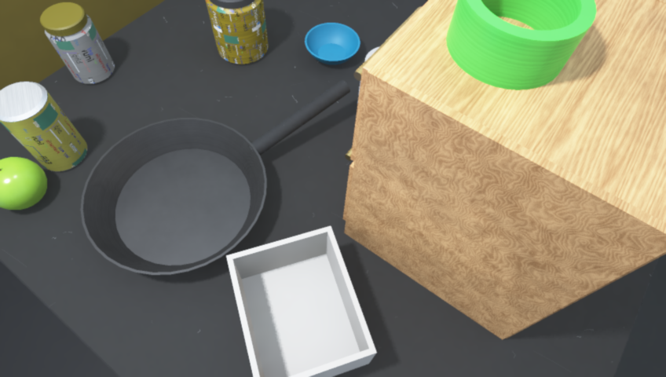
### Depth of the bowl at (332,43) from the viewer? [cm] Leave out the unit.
78.6

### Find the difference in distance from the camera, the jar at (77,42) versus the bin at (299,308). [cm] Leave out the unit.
10.2

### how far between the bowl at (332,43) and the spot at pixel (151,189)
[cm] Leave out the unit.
40.5

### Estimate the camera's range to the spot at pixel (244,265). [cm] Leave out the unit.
52.7

